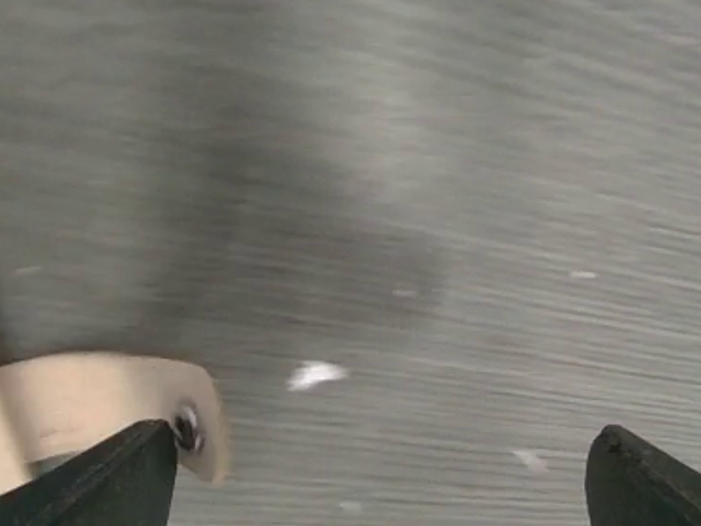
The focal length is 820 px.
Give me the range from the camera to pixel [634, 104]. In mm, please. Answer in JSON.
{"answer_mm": 184}
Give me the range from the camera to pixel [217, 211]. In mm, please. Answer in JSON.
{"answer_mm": 166}
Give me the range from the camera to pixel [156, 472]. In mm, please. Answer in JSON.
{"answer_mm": 139}
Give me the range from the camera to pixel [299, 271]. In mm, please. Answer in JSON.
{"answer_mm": 174}
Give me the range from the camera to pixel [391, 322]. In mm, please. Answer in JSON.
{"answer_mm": 183}
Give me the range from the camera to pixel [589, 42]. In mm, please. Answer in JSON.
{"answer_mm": 176}
